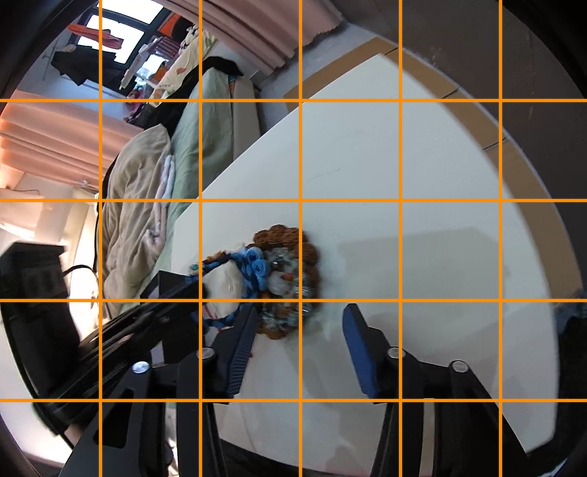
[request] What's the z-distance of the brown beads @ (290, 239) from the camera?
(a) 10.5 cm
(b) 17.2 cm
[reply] b
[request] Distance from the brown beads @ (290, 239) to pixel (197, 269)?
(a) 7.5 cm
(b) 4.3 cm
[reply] a
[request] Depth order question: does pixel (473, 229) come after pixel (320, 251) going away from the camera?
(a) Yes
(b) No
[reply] b
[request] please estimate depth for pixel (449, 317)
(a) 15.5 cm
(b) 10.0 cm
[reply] b
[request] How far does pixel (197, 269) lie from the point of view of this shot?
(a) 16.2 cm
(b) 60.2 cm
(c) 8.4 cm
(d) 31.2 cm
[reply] a
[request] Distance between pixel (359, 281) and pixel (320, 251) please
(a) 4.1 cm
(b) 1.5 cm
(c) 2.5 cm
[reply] a
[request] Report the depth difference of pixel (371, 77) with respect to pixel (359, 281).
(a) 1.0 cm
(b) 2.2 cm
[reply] b
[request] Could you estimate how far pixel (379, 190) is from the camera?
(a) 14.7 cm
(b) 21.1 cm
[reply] a
